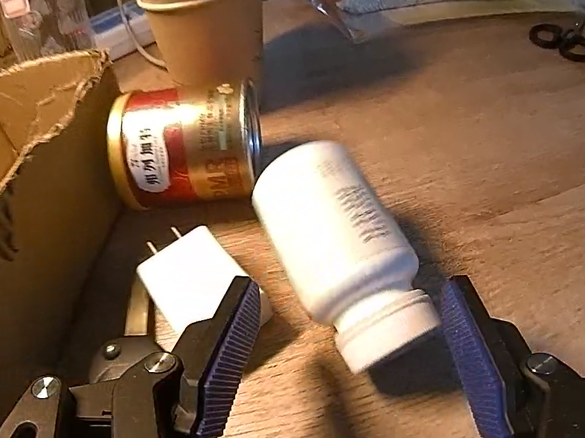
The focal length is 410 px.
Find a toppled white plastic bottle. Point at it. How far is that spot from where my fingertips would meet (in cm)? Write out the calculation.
Where the fingertips would meet: pixel (353, 289), depth ≈ 12.9 cm
Toppled white plastic bottle: pixel (350, 264), depth ≈ 11.8 cm
Ahead = object depth - fingertip depth = 11.8 - 12.9 = -1.1 cm
Right of the fingertips ≈ -0.1 cm
Down from the fingertips ≈ -1.1 cm
Straight-line distance = √(ahead² + right² + down²) = √((-1.1)² + (-0.1)² + (-1.1)²) = 1.6 cm
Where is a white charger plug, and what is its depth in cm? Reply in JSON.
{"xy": [187, 276], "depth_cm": 13.9}
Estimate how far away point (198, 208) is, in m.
0.188
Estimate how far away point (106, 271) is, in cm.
16.0
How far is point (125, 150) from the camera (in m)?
0.151
